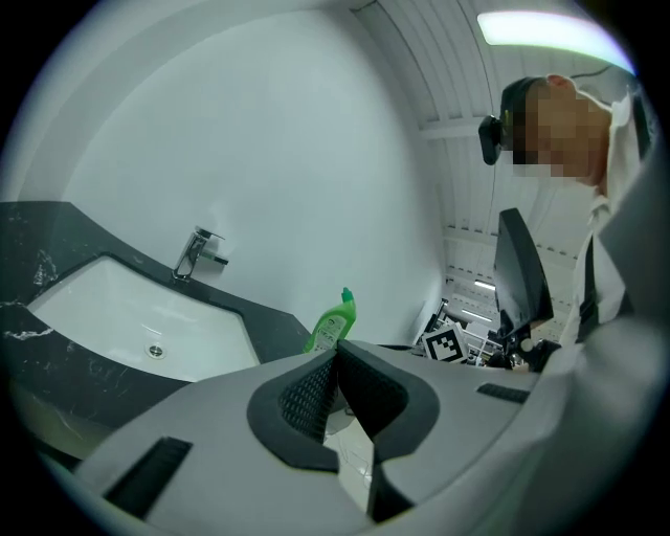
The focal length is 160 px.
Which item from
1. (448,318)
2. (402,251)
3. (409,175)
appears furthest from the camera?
(448,318)

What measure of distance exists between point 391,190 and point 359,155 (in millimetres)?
379

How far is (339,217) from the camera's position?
79.0cm

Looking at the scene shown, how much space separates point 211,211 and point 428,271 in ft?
8.458

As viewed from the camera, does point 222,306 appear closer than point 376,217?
Yes

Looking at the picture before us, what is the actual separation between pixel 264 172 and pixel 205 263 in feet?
1.249

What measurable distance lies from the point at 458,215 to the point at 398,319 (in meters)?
1.823

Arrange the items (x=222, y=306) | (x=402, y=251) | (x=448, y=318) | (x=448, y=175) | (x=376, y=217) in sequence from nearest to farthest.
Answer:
(x=222, y=306)
(x=376, y=217)
(x=402, y=251)
(x=448, y=175)
(x=448, y=318)

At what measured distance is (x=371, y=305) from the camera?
49.15 inches

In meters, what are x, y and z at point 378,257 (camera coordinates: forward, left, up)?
(1.125, -0.306, 0.068)

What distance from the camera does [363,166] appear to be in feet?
2.622

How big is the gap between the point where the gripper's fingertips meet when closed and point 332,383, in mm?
33

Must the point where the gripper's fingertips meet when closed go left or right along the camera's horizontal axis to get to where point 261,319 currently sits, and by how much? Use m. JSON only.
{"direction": "left", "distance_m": 0.265}

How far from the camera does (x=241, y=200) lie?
0.475 metres

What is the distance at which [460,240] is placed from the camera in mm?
2204

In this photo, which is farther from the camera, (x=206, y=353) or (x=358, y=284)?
(x=358, y=284)

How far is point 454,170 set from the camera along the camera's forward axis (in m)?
1.426

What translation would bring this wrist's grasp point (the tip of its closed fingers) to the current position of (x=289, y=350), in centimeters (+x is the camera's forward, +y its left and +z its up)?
(30.1, 14.1, -18.6)

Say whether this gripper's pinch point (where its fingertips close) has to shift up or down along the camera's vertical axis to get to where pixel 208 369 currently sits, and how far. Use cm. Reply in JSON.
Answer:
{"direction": "down", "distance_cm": 12.6}

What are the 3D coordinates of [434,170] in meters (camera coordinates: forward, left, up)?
(1.534, -1.176, 1.150)

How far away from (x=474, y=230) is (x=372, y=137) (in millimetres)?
2381

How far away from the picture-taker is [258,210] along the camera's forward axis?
525 millimetres

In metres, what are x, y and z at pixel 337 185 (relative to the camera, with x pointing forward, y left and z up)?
(0.725, -0.007, 0.396)

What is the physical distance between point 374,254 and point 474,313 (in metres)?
5.584

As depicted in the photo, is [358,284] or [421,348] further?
[358,284]

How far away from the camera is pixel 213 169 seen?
379 mm

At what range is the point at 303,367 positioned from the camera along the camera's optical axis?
77mm
